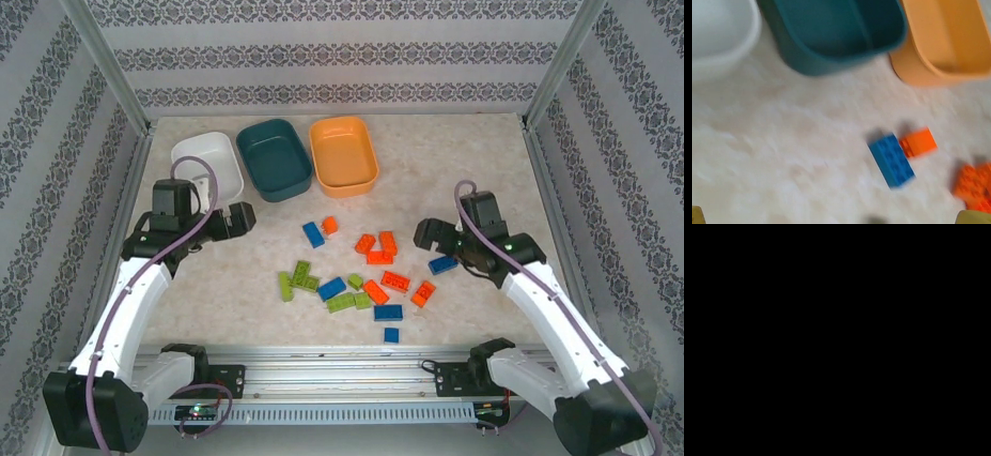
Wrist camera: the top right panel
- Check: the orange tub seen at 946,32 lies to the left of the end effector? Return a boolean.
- False
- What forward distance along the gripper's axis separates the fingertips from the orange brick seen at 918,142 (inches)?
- 8.6 inches
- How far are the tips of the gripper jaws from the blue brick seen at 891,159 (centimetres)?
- 22.8 centimetres
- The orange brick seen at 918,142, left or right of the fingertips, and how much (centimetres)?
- Right by 11.6 centimetres
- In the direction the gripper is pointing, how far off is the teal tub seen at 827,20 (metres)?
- 0.304 metres
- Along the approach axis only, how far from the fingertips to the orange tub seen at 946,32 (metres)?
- 0.398 metres
